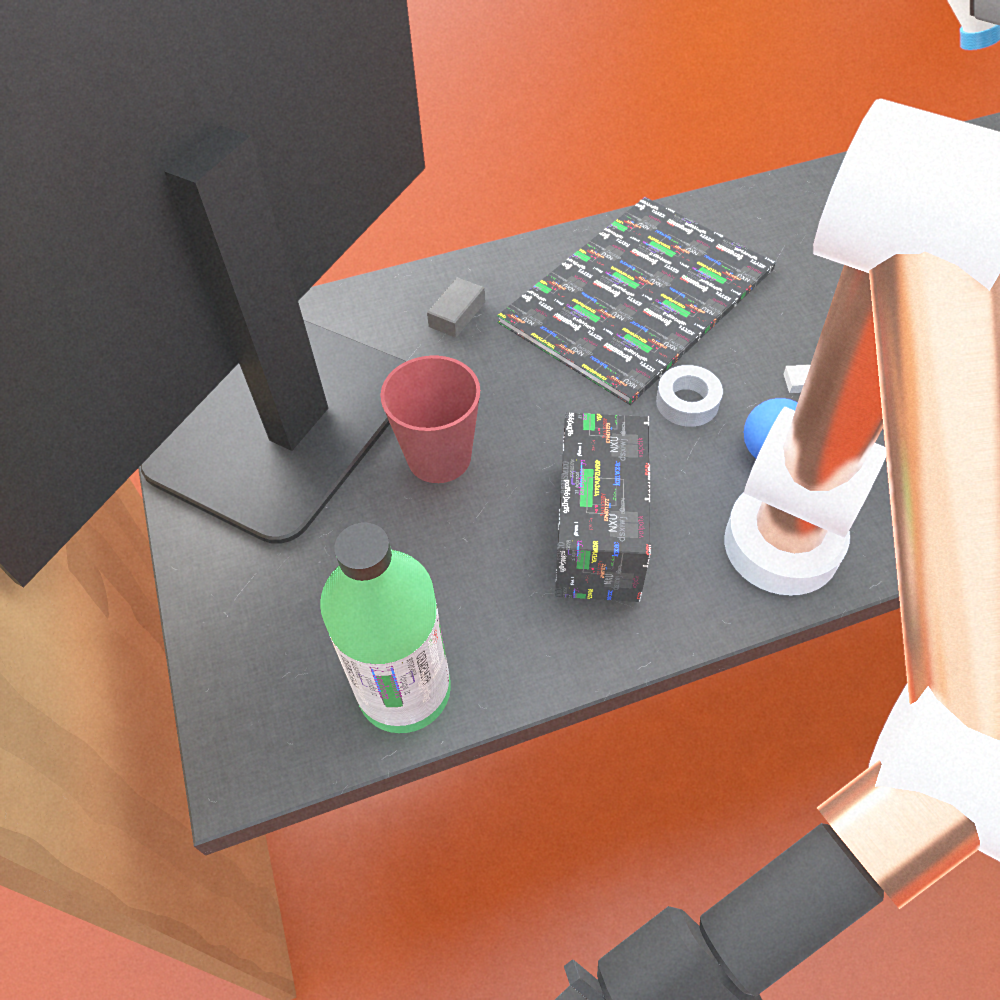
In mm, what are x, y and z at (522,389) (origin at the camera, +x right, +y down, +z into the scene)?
(21, -102, 813)

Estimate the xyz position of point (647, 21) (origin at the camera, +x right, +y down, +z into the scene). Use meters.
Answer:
(0.395, -1.282, 2.369)

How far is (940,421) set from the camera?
0.373 meters

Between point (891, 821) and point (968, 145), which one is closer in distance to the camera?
point (968, 145)

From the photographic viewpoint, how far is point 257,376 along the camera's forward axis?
695mm

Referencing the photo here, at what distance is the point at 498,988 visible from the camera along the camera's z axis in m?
1.087

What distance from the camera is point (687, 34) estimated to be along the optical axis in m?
2.327

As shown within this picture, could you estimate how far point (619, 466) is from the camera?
2.198 ft

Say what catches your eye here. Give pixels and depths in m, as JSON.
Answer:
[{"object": "box", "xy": [604, 508], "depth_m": 0.649}]

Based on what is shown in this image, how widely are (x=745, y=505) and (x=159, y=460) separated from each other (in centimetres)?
49.4

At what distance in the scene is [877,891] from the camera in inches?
15.53

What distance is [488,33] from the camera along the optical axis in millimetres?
2356

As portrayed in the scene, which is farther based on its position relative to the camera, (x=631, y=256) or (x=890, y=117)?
(x=631, y=256)

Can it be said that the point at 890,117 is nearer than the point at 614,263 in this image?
Yes

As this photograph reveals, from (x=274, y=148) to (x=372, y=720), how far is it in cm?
41.6

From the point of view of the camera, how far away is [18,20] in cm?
43.5

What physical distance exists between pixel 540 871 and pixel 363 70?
96.3 cm

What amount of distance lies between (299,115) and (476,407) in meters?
0.249
